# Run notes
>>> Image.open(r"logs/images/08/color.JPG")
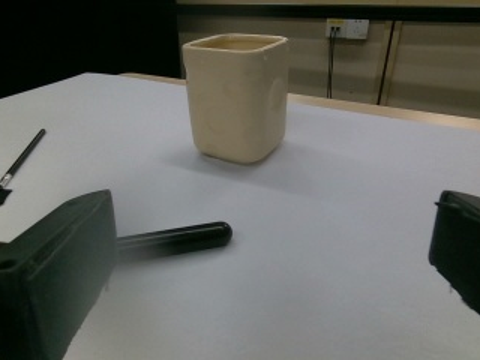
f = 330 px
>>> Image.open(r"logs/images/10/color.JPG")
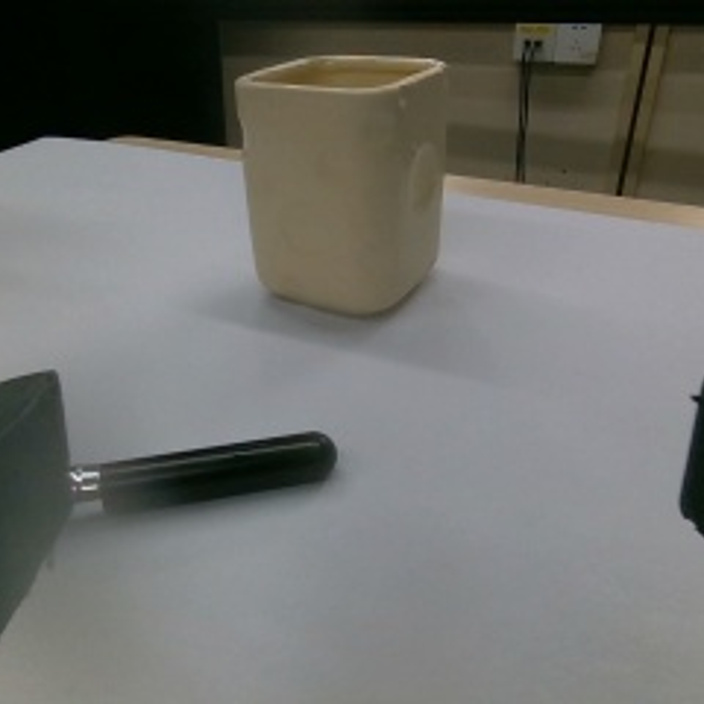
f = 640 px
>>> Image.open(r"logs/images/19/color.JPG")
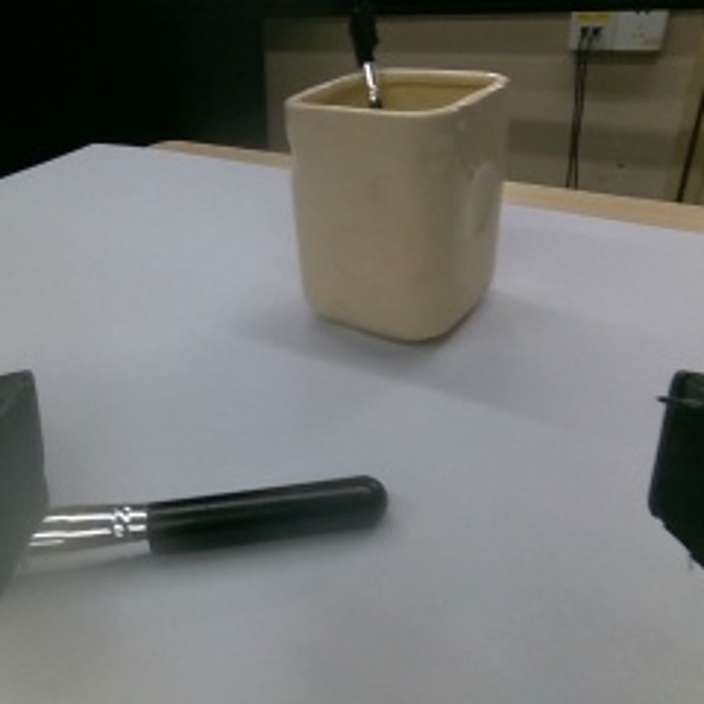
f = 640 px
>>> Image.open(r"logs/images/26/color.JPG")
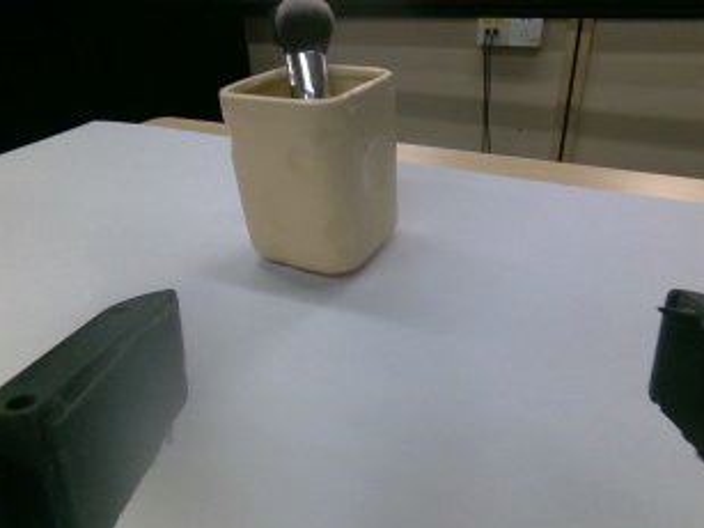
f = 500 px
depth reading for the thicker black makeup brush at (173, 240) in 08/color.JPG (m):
0.217
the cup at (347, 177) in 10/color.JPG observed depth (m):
0.272
